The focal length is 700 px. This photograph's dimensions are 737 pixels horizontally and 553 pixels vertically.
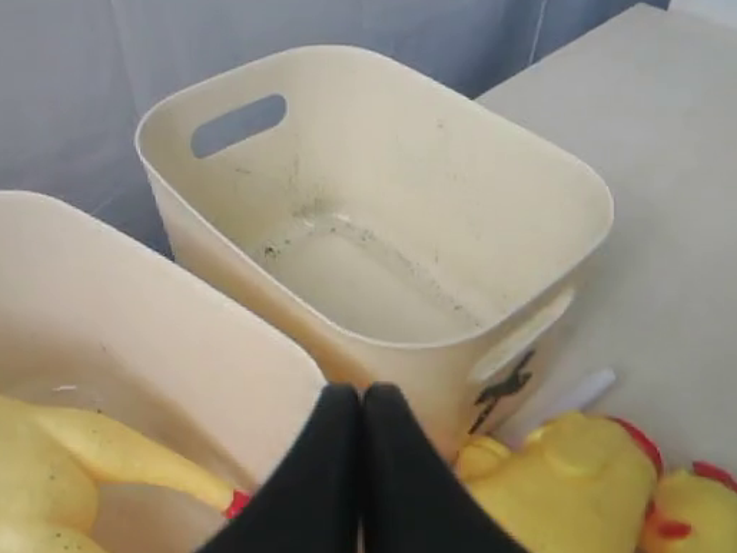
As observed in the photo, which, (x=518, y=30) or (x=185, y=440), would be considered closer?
(x=185, y=440)

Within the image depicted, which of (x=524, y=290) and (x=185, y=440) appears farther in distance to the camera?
(x=524, y=290)

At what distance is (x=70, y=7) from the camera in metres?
0.482

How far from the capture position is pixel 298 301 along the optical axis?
30.4 centimetres

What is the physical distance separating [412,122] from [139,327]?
0.710ft

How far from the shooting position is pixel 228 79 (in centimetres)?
43.7

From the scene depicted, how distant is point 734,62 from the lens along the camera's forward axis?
0.754m

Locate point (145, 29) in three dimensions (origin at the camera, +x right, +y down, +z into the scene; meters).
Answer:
(-0.170, -0.188, 0.530)

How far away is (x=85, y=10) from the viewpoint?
1.605 feet

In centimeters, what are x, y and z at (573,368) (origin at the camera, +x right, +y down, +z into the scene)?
(13.2, 5.9, 46.1)

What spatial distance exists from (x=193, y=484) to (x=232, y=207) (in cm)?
21.7

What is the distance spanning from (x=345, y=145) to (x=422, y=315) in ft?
0.442

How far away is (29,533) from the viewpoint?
28.6 centimetres

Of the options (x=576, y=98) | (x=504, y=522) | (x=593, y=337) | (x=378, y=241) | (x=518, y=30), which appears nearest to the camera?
(x=504, y=522)

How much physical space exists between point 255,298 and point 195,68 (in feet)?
1.048

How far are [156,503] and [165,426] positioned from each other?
0.041 m

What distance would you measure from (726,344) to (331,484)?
0.463 metres

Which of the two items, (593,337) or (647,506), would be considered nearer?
(647,506)

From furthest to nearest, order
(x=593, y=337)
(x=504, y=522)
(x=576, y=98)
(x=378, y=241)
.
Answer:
(x=576, y=98)
(x=378, y=241)
(x=593, y=337)
(x=504, y=522)

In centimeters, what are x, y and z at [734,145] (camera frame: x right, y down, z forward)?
(33.2, -11.9, 64.6)

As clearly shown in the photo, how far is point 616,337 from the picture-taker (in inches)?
18.91

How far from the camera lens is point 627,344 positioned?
1.563 feet

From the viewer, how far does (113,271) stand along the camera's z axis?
13.54 inches
